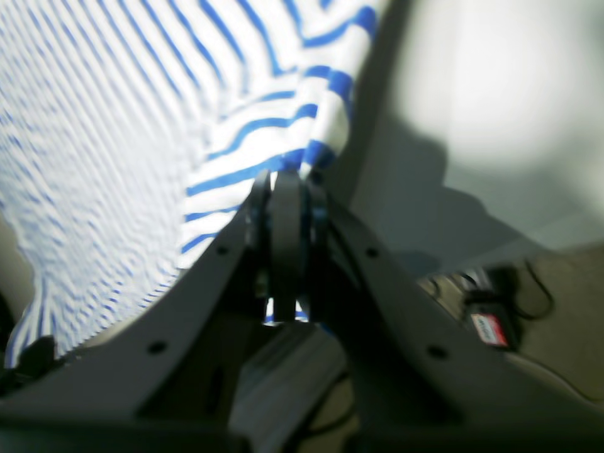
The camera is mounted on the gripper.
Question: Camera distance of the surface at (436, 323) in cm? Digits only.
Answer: 6

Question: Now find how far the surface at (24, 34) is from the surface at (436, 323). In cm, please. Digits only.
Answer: 40

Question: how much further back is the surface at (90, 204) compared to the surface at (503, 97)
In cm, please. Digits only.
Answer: 22

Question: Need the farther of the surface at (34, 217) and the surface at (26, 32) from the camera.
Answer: surface at (34, 217)

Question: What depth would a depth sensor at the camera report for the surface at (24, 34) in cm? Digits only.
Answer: 30

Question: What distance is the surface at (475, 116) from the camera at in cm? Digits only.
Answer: 12

